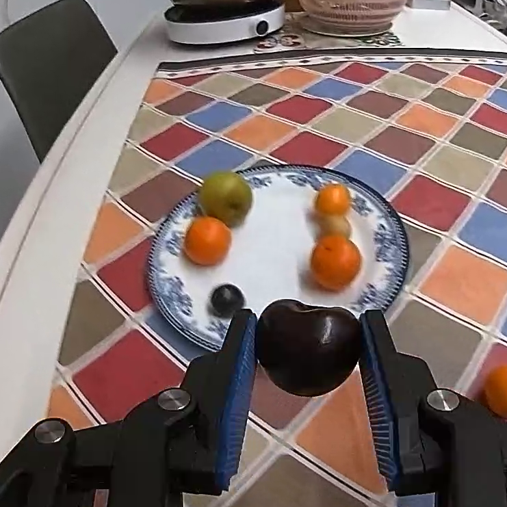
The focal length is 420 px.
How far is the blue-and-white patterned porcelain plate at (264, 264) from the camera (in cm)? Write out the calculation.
Actual size ≈ 21.8 cm
Opposite edges: (147, 280), (399, 218)
Apparent size = sqrt((399 - 147)^2 + (280 - 218)^2) = 260 px
Depth = focal length * actual size / apparent size = 420 * 21.8 / 260 = 35.2 cm
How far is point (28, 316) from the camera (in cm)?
29.8
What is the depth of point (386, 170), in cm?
43.9
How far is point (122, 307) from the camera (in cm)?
31.1
